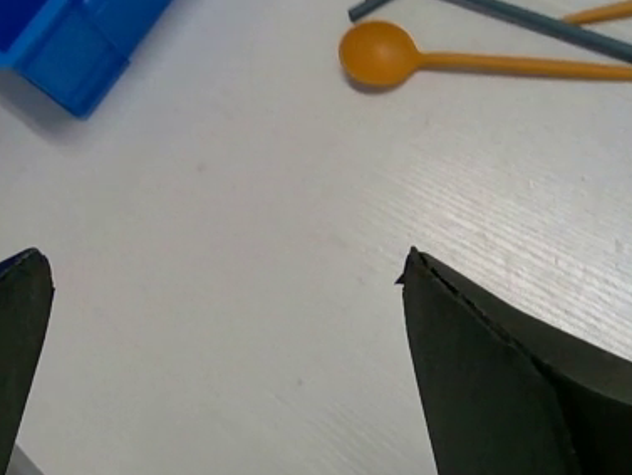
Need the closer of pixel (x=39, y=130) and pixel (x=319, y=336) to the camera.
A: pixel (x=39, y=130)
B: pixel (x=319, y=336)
B
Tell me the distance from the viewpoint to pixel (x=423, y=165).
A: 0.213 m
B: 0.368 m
B
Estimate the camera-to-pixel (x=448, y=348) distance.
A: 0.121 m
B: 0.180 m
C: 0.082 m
A
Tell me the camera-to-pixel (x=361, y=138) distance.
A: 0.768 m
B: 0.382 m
B
